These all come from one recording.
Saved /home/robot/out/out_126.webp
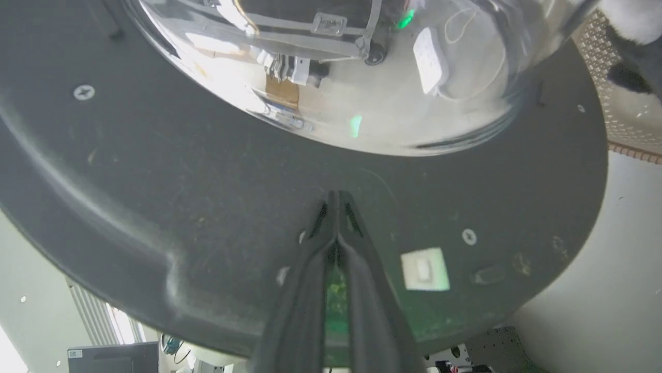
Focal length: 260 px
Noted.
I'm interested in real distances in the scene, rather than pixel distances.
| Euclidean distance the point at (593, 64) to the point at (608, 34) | 4.2 cm |
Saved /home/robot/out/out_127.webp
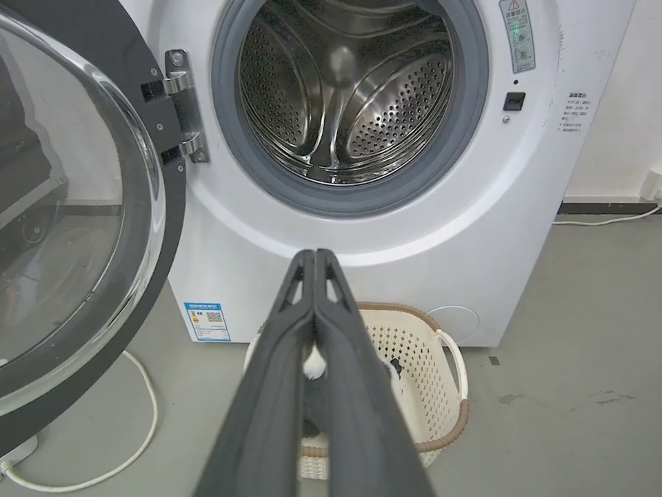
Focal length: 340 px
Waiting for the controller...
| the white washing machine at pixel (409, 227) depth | 51.6 cm |
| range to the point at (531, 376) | 64.3 cm |
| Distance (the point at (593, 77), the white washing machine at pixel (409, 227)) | 28.3 cm |
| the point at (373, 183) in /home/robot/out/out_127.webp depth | 50.3 cm |
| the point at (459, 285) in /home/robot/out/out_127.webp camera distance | 56.2 cm |
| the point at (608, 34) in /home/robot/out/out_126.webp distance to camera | 33.7 cm |
